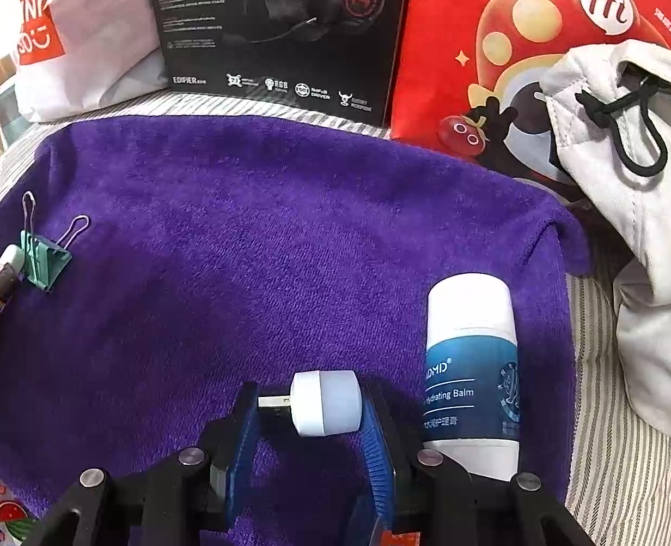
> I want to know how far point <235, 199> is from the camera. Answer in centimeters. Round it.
18 centimeters
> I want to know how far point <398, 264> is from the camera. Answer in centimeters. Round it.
16 centimeters
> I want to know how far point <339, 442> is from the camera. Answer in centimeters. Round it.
11 centimeters
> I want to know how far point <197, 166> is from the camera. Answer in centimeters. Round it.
18 centimeters
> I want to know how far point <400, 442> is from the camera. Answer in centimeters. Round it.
8 centimeters
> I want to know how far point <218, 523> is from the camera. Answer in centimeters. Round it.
6 centimeters
